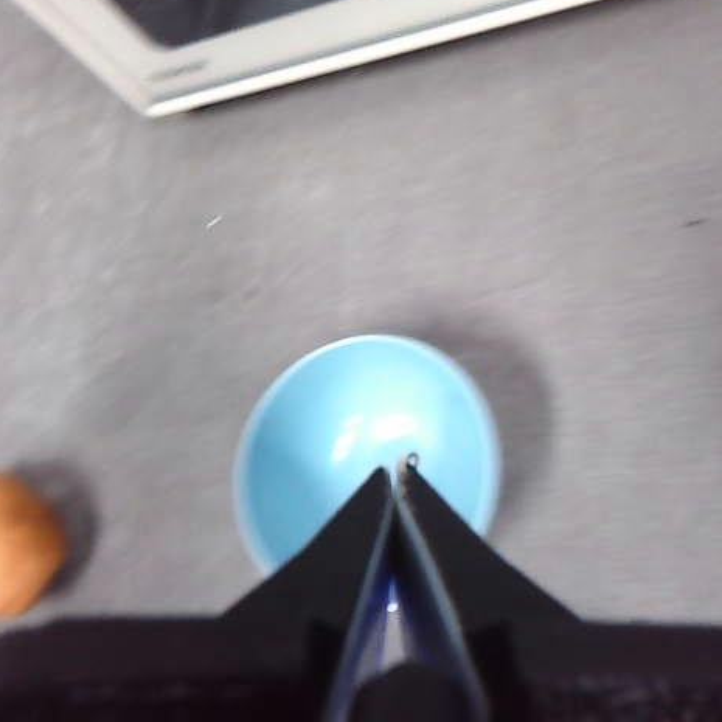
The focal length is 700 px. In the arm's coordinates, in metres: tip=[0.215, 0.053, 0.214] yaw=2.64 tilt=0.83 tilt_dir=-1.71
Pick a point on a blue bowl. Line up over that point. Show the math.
Blue bowl: at (365, 402)
Going straight down, the gripper lands at: (560, 573)
Offset right in the image ≈ -0.087 m
Offset up in the image ≈ 0.080 m
Image right, in the arm's axes = (cos(yaw), sin(yaw)) = (cos(2.64), sin(2.64)) = (-0.877, 0.481)
Image up, in the arm's axes = (-sin(yaw), cos(yaw)) = (-0.481, -0.877)
Move = offset right × image right + offset up × image up = -0.087 × (-0.877, 0.481) + 0.080 × (-0.481, -0.877) = (0.038, -0.112) m
Target = tip + move = (0.215, 0.053) + (0.038, -0.112) = (0.253, -0.059) m
Length of the move = √(0.038² + (-0.112)²) = 0.118 m
Already lined up (within 0.02 m)? 0.118 ≥ 0.02, so no
